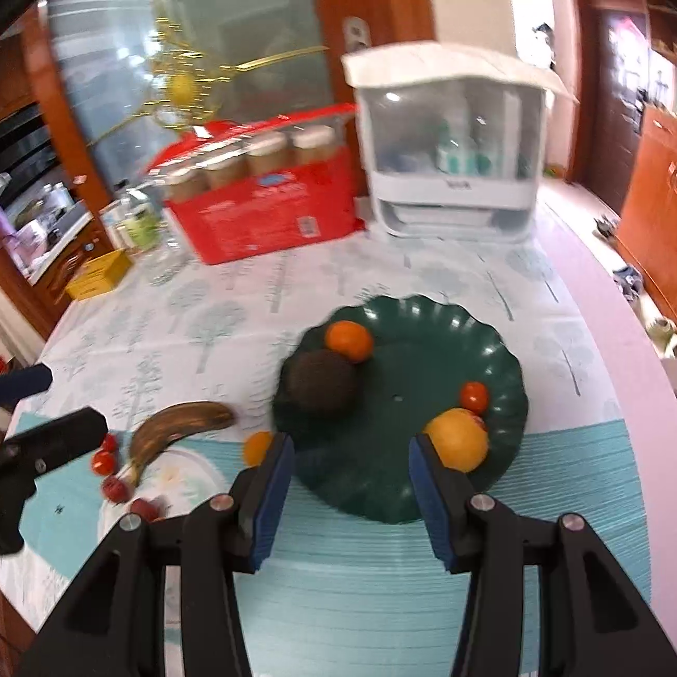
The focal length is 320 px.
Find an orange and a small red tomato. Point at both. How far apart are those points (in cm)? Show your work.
Orange: pixel (350, 339), depth ≈ 30.4 cm
Small red tomato: pixel (472, 393), depth ≈ 26.8 cm
Gap in the image plane ≈ 11.9 cm
Depth gap = 30.4 - 26.8 = 3.6 cm
Distance = √(gap in the image plane² + depth gap²) = √(11.9² + 3.6²) = 12.4 cm
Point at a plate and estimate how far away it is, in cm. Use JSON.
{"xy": [431, 346], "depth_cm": 32.6}
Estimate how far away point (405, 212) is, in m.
0.441
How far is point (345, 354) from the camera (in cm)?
30.6
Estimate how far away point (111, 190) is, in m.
0.548
